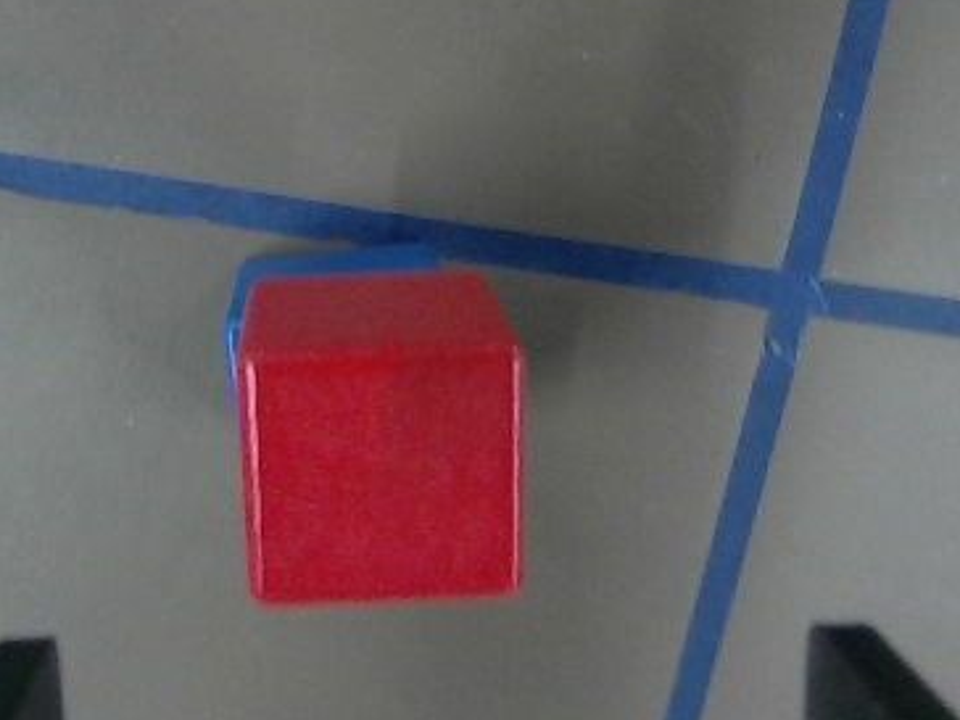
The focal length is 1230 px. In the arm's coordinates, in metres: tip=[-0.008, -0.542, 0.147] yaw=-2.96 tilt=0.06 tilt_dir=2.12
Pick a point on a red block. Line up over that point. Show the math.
Red block: at (378, 383)
Where the gripper would land: (397, 500)
Offset right in the image ≈ -0.003 m
Offset up in the image ≈ 0.021 m
Image right, in the arm's axes = (cos(yaw), sin(yaw)) = (cos(-2.96), sin(-2.96)) = (-0.984, -0.181)
Image up, in the arm's axes = (-sin(yaw), cos(yaw)) = (0.181, -0.984)
Move = offset right × image right + offset up × image up = -0.003 × (-0.984, -0.181) + 0.021 × (0.181, -0.984) = (0.007, -0.020) m
Target = tip + move = (-0.008, -0.542) + (0.007, -0.020) = (-0.001, -0.562) m
Distance to move = √(0.007² + (-0.020)²) = 0.021 m
Already lined up (within 0.02 m)? 0.021 ≥ 0.02, so no
